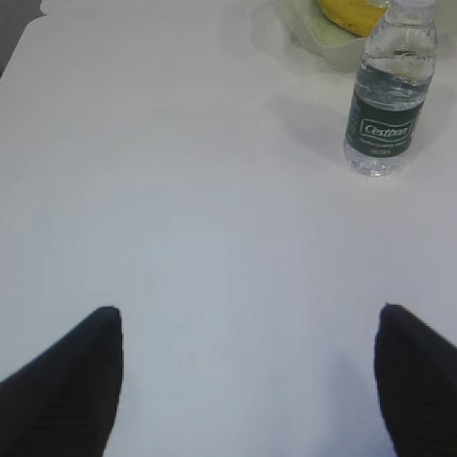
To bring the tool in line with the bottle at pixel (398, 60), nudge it right.
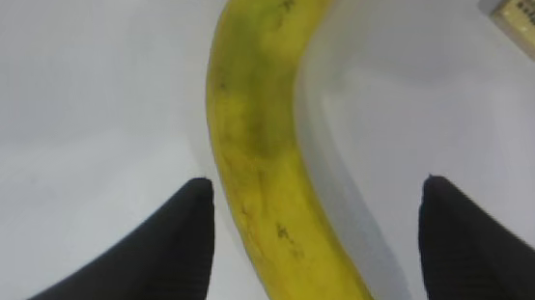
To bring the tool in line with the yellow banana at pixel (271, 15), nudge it left.
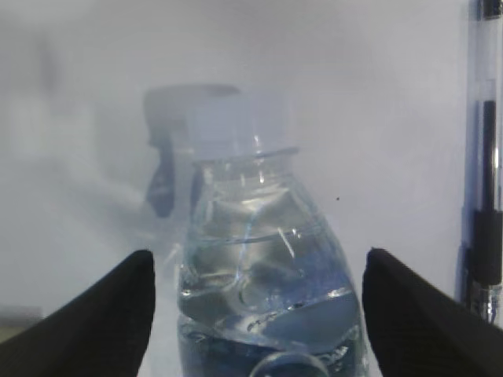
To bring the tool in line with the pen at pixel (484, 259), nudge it right.
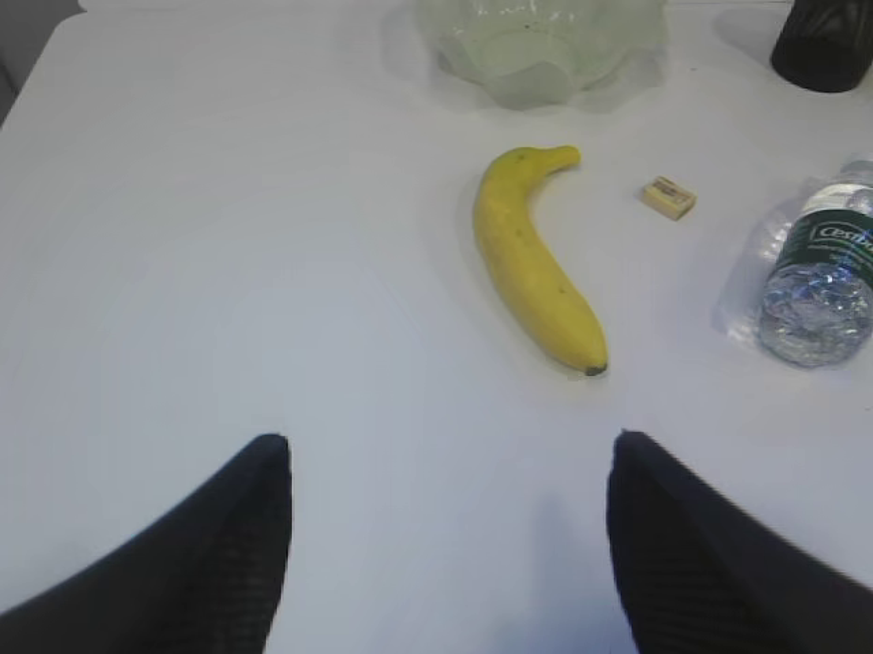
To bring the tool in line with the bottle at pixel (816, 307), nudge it right.
